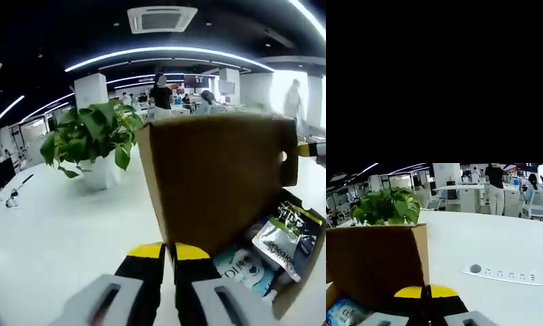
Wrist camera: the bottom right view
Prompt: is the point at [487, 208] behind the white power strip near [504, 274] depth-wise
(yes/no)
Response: yes

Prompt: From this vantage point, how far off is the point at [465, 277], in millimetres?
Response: Estimated at 343 millimetres.

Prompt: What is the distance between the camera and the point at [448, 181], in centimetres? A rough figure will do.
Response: 464 centimetres or so.

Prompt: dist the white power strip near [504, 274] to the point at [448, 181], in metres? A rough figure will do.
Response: That's roughly 5.22 metres.

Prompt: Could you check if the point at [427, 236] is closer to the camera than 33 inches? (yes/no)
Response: yes

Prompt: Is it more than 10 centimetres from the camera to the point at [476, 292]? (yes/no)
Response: yes

